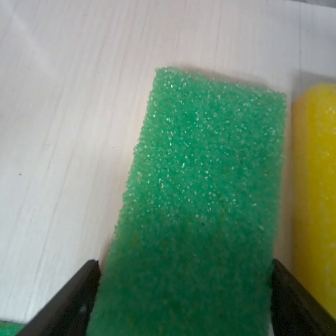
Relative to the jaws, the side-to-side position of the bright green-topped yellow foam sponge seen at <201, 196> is 0.8 centimetres right.
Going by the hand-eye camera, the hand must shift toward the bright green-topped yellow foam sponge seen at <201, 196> up.
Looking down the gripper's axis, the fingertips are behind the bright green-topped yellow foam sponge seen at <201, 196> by 1.3 centimetres.
